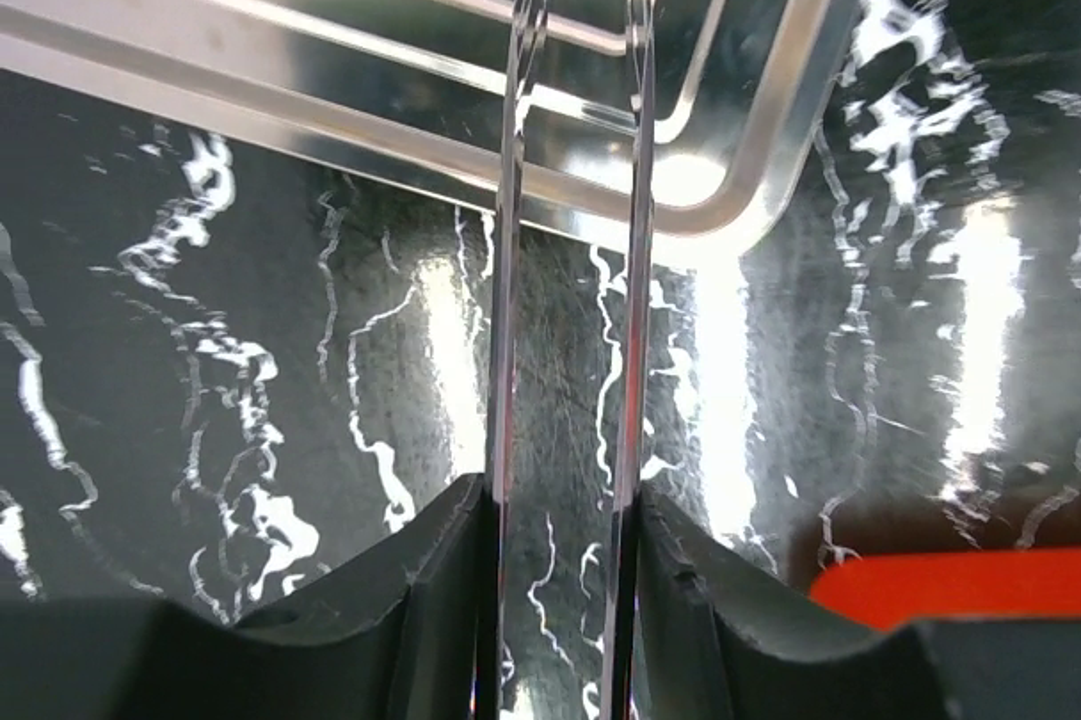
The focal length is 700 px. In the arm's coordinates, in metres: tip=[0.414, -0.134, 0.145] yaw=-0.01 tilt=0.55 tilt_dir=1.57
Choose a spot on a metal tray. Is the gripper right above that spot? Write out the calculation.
Metal tray: at (365, 72)
Going straight down, the gripper lands at: (567, 348)
Offset right in the picture ≈ -0.072 m
Offset up in the picture ≈ 0.098 m
Picture right, in the arm's axes = (cos(yaw), sin(yaw)) = (cos(-0.01), sin(-0.01)) = (1.000, -0.010)
Picture up, in the arm's axes = (-sin(yaw), cos(yaw)) = (0.010, 1.000)
Move = offset right * picture right + offset up * picture up = -0.072 * (1.000, -0.010) + 0.098 * (0.010, 1.000) = (-0.071, 0.099) m
Target = tip + move = (0.414, -0.134) + (-0.071, 0.099) = (0.343, -0.035) m
Length of the move = sqrt((-0.071)^2 + 0.099^2) = 0.122 m
Lined up (within 0.02 m)? 0.122 >= 0.02, so no
